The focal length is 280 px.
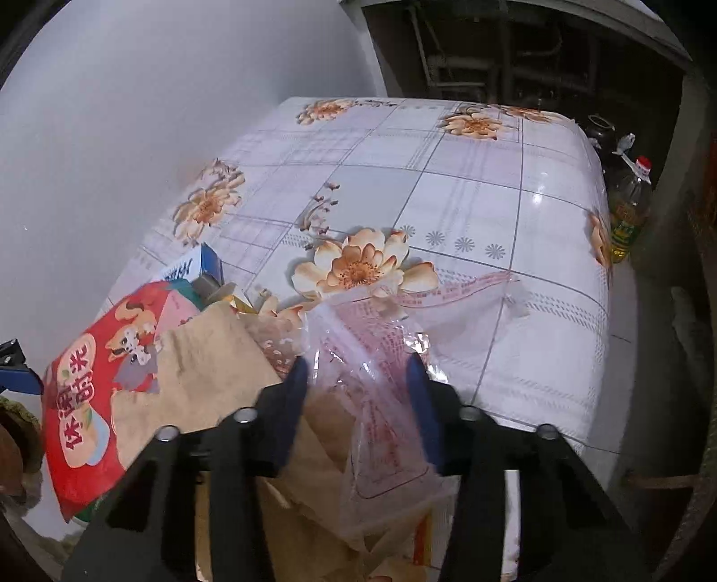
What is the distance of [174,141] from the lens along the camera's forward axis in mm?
350

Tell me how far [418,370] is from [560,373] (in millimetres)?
125

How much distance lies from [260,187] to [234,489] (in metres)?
0.383

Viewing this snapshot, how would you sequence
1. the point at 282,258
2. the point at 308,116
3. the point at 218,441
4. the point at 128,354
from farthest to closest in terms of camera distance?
the point at 308,116
the point at 282,258
the point at 128,354
the point at 218,441

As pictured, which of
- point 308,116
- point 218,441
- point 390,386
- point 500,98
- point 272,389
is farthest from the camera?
point 500,98

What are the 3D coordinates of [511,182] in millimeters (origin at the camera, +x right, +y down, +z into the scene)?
(163, -118, 238)

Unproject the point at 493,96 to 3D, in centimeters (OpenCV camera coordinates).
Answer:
(60.9, -87.9, 86.0)

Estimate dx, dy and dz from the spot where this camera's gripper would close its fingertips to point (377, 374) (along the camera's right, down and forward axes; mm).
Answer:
(9, -2, -12)

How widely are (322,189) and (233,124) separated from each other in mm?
327

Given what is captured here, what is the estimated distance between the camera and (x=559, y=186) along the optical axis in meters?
0.219

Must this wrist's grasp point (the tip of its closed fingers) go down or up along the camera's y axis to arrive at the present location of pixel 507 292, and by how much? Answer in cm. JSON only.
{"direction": "up", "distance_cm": 3.9}

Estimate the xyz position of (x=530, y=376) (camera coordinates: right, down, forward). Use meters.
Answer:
(0.116, 0.054, 0.150)

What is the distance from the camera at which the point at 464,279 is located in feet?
0.660

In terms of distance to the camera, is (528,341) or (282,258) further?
(282,258)

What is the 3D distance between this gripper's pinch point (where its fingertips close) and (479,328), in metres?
0.101

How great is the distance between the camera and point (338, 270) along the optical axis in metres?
0.239

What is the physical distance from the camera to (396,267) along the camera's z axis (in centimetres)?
22.4

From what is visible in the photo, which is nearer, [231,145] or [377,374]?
[377,374]

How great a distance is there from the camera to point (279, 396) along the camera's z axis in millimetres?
86

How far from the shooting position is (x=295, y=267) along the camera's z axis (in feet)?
0.842

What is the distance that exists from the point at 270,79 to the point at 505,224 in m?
0.584

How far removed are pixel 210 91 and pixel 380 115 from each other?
0.328 metres

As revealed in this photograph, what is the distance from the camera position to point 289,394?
0.089 meters

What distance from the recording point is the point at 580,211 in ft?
0.648

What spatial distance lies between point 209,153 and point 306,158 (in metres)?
0.226

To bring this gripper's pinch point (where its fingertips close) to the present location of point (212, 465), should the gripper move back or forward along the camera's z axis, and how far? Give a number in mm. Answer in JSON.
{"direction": "back", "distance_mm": 75}
